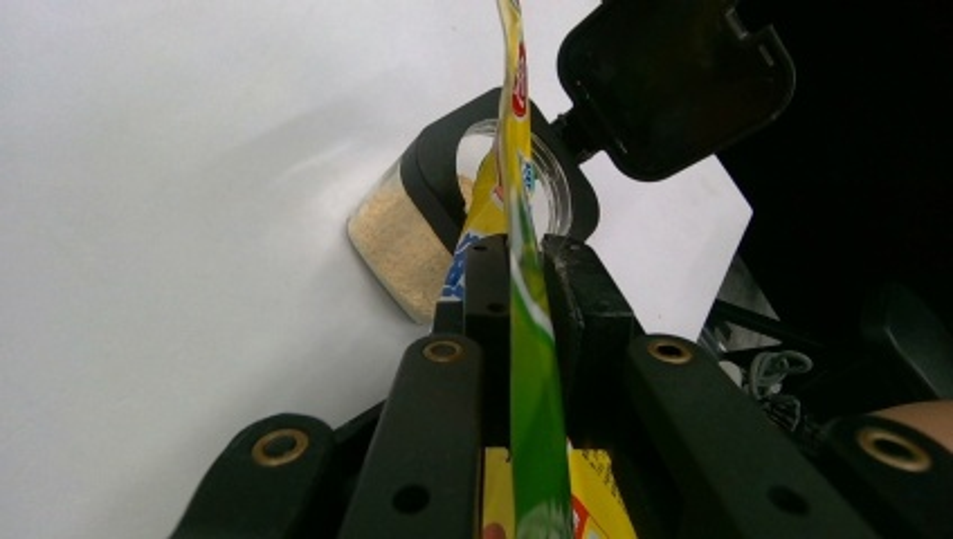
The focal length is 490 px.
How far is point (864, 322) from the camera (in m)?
0.360
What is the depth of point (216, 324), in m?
0.196
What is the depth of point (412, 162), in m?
0.174
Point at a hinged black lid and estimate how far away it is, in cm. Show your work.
Position in the image: (679, 81)
Endpoints: (567, 89), (792, 89)
Size in the image = 792 - 567 = 225 px
Actual size ≈ 8.3 cm
Distance = focal length * actual size / size in the image = 490 * 8.3 / 225 = 18.1 cm
